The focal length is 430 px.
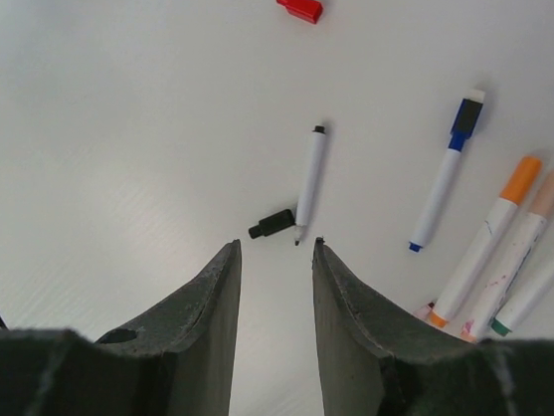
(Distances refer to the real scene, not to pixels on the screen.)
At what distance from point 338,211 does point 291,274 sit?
0.057 m

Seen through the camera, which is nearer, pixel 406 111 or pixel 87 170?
pixel 406 111

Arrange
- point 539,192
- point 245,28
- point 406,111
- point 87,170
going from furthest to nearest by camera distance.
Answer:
1. point 87,170
2. point 245,28
3. point 406,111
4. point 539,192

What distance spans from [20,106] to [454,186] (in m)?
0.378

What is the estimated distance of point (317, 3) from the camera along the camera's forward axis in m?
0.301

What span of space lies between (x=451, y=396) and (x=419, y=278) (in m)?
0.263

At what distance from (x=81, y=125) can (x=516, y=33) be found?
0.343 m

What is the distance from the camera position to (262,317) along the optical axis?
32.0cm

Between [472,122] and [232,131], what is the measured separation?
6.69 inches

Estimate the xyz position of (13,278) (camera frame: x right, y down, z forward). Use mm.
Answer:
(-241, 64, 391)

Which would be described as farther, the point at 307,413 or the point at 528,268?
the point at 307,413

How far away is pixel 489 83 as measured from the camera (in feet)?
0.910

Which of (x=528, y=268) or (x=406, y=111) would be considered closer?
(x=528, y=268)

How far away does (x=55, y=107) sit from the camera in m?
0.381

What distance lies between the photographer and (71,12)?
378mm

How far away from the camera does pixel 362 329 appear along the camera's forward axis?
0.262ft

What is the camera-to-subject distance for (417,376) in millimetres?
45

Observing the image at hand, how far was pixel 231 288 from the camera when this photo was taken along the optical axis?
116mm

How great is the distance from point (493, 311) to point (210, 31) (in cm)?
28.6

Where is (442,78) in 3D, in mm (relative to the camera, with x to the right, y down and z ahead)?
(111, -87, 286)

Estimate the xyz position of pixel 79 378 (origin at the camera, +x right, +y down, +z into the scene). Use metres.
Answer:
(-0.017, 0.015, 0.037)

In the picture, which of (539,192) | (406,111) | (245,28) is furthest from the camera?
(245,28)

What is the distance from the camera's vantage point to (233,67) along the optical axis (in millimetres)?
331
